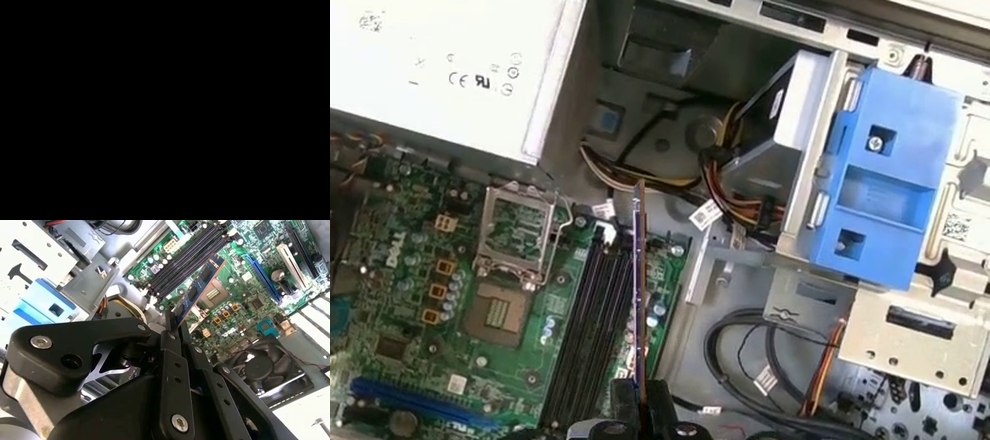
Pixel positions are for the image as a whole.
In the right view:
[request] Hey, how wide's the blue drive bracket @ (882, 180)?
[reply] 4.5 centimetres
[request] How far is the CPU socket @ (515, 234) located from the blue drive bracket @ (882, 180)?
[reply] 23.3 centimetres
[request] Length of the blue drive bracket @ (882, 180) (longest side)?
[reply] 8.1 centimetres
